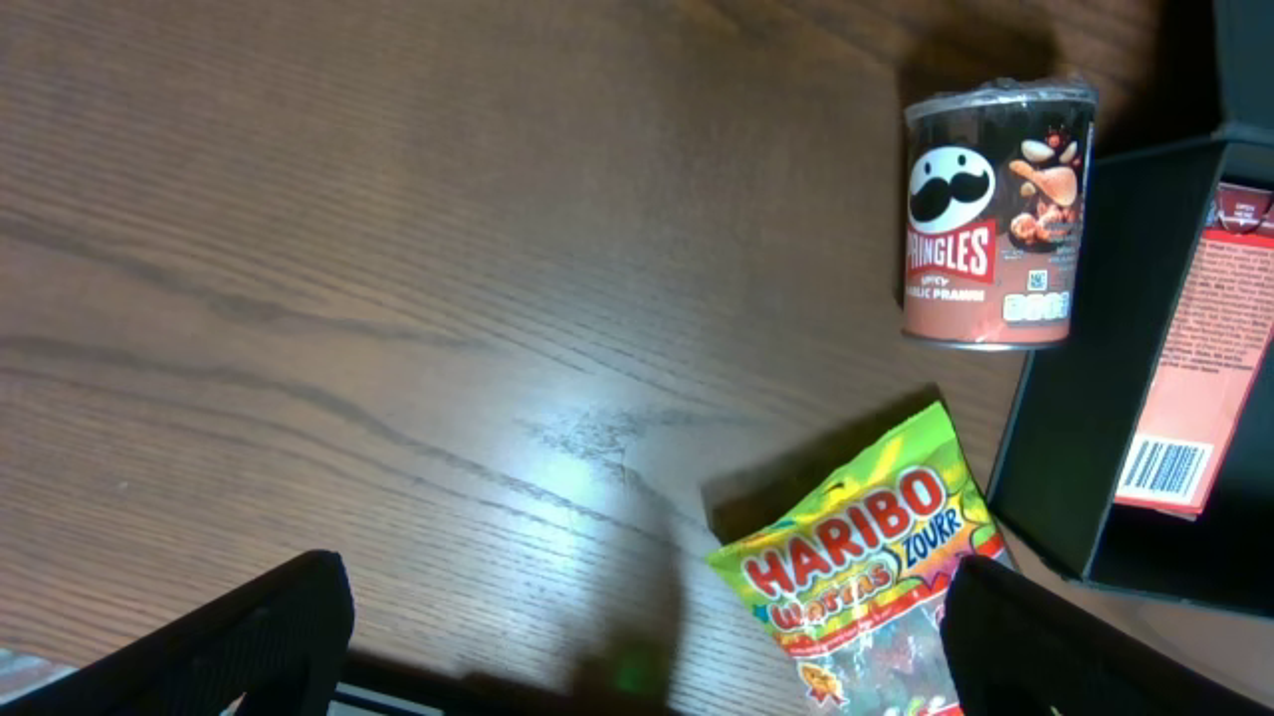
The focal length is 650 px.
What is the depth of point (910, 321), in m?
0.29
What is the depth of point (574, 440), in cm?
34.9
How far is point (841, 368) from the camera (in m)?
0.33
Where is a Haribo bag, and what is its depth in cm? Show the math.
Pixel: (874, 577)
Edge pixels: (796, 661), (994, 524)
Span in pixels = sqrt((994 - 796)^2 + (661 - 524)^2) = 241 px
Actual span ≈ 12.5 cm
Distance from the camera = focal length * actual span / span in pixels = 650 * 12.5 / 241 = 33.7 cm
